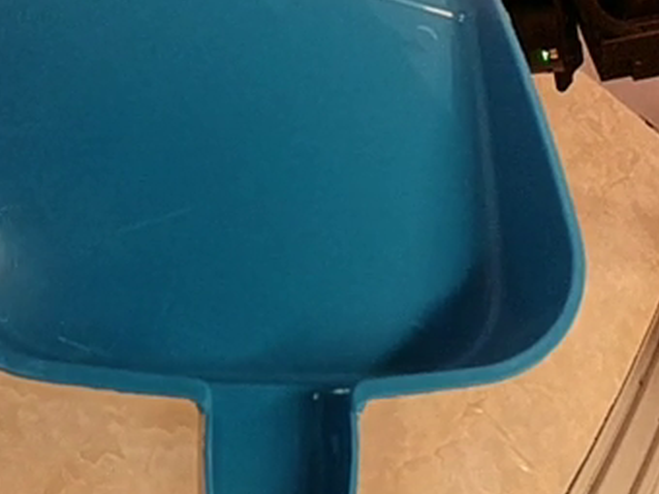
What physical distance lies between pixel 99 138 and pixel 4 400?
28.9 centimetres

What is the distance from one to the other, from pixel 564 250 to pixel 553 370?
1.234 ft

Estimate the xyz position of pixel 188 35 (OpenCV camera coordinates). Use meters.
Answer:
(-0.027, -0.042, 0.128)

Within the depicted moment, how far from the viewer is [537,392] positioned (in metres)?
0.453

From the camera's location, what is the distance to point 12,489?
12.61 inches

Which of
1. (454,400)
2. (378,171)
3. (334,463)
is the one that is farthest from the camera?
(454,400)

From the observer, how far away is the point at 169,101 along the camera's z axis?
0.122 metres

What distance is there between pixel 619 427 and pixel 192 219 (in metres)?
0.437

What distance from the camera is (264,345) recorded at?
0.366ft

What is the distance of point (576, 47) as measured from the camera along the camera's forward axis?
341 millimetres

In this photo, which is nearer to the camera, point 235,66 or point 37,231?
point 37,231

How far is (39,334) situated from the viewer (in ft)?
0.326

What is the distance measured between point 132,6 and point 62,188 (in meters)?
0.042

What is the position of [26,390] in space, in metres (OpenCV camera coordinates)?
(-0.169, 0.080, 0.352)

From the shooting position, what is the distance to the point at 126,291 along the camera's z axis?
0.352 feet

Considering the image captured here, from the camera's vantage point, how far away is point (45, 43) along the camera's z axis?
0.384 ft
